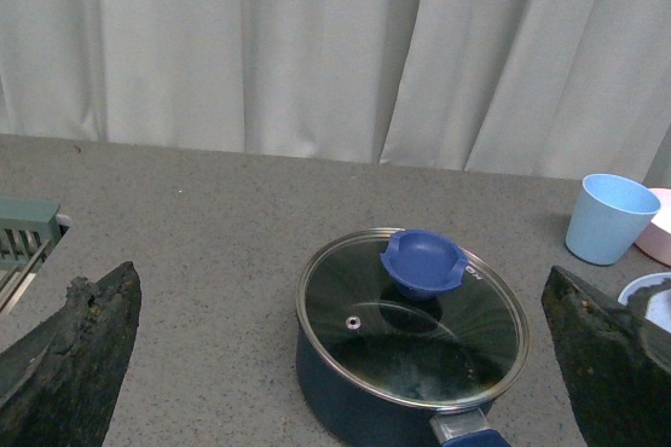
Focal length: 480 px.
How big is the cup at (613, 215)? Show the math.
True size ≈ 10.4 cm
Endpoints: (598, 263), (626, 179)
Size in pixels = √((626 - 598)² + (263 - 179)²) = 89 px
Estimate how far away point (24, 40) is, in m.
0.627
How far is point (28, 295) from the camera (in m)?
0.465
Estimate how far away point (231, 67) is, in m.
0.635
